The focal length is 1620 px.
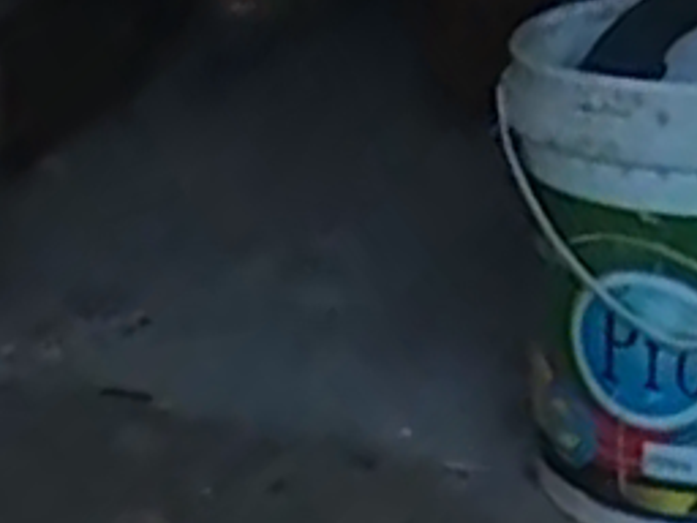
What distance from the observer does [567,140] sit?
3.679 ft

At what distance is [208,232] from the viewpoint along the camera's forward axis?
70.33 inches

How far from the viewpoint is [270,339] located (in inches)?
62.74

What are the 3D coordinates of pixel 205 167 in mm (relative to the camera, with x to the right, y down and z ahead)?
(-166, -109, 1877)

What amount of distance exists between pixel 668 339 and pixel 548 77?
0.659 feet

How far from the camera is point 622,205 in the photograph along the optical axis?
1.13 m

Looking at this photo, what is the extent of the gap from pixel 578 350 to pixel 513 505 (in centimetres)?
15.9

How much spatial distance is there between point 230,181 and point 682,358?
84.0 centimetres

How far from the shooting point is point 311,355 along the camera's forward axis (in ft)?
5.19

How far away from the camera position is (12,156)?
2.19 metres

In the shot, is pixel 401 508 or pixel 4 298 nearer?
pixel 401 508

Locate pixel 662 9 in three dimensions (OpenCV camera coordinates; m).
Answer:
(0.247, -0.198, 1.297)

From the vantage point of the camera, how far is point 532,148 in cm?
116.7

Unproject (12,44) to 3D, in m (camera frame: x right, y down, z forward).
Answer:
(-0.448, -0.289, 2.137)

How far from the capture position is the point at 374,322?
1690mm

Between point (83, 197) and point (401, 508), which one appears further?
point (83, 197)

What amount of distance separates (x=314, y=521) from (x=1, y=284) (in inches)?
24.68

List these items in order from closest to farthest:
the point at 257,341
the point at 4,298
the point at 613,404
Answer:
1. the point at 613,404
2. the point at 257,341
3. the point at 4,298

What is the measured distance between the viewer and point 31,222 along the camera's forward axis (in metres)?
1.84

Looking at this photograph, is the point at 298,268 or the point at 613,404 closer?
the point at 613,404

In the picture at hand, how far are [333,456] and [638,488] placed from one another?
11.07 inches

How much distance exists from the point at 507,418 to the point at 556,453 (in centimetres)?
10.7

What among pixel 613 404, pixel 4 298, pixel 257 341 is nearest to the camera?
pixel 613 404
